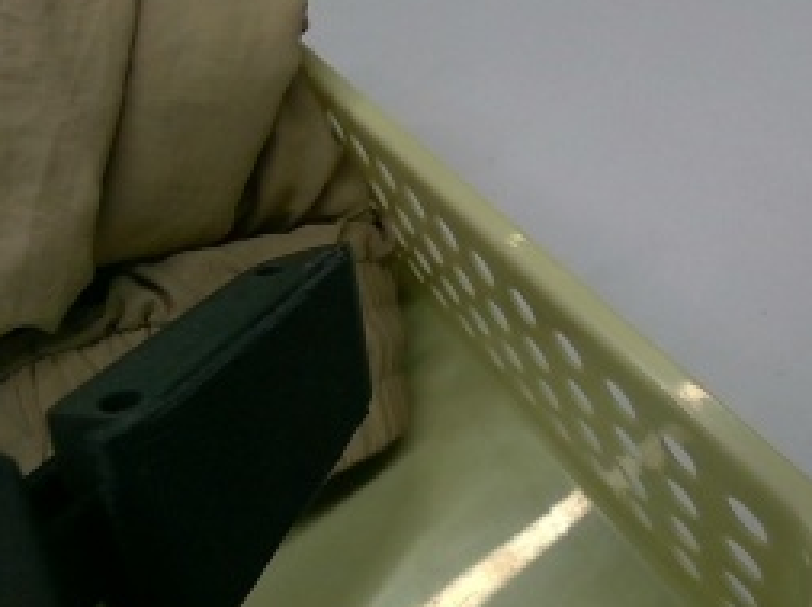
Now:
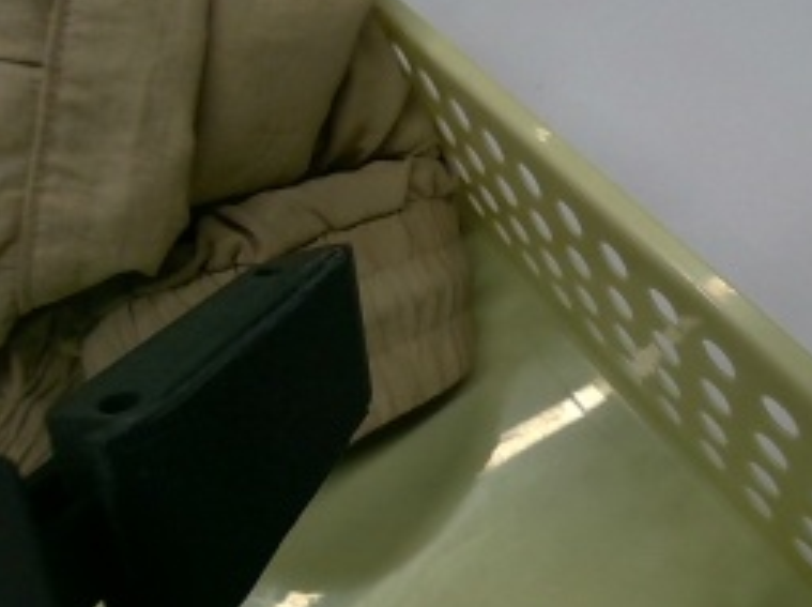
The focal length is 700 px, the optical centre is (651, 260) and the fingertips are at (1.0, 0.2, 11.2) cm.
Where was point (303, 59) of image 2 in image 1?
[224, 120]
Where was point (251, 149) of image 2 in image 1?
[166, 207]
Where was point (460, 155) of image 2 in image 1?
[394, 219]
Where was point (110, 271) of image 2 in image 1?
[6, 326]
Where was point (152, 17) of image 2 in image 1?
[66, 77]
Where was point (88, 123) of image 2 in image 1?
out of view
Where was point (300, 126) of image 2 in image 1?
[219, 186]
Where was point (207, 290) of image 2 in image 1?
[117, 349]
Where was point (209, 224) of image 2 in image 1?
[119, 283]
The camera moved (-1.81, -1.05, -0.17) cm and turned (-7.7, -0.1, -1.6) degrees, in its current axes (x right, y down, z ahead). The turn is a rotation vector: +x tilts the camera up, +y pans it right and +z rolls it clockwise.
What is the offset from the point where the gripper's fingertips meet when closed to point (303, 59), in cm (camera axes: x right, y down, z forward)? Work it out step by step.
In image 1: (224, 120)
Lens distortion: small
Corrected for the turn = (224, 120) rotated by (7.7, 0.1, 1.6) degrees = (215, 7)
Disparity in x = 215 - 303 = -88 px
Pixels from centre = 215 - 651 = -436 px
Depth = (focal length * move right - pixels from centre * move ahead) / disparity = (700 * (-1.81) - (-436) * (-0.17)) / (-88) = (-1267 - 74.12) / (-88) = -1341.12 / (-88) = 15.2 cm
Right of the camera = (x - centre x) * depth / focal length = (303 - 651) * 15.2 / 700 = -7.6 cm
Down from the camera = (y - centre y) * depth / focal length = (59 - 260) * 15.2 / 700 = -4.4 cm
From the fingertips = (right, down, depth) - fingertips = (-7.6, -4.4, 15.2) - (1.0, 0.2, 11.2) = (-8.6, -4.6, 4.0) cm
Between the fingers? no
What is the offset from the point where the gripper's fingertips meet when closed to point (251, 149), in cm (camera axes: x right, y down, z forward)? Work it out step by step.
In image 1: (166, 207)
Lens distortion: small
Corrected for the turn = (166, 207) rotated by (7.7, 0.1, 1.6) degrees = (161, 97)
Disparity in x = 161 - 251 = -90 px
Pixels from centre = 161 - 651 = -490 px
Depth = (focal length * move right - pixels from centre * move ahead) / disparity = (700 * (-1.81) - (-490) * (-0.17)) / (-90) = (-1267 - 83.3) / (-90) = -1350.3 / (-90) = 15.0 cm
Right of the camera = (x - centre x) * depth / focal length = (251 - 651) * 15.0 / 700 = -8.6 cm
Down from the camera = (y - centre y) * depth / focal length = (149 - 260) * 15.0 / 700 = -2.4 cm
From the fingertips = (right, down, depth) - fingertips = (-8.6, -2.4, 15.0) - (1.0, 0.2, 11.2) = (-9.6, -2.6, 3.8) cm
Between the fingers? no
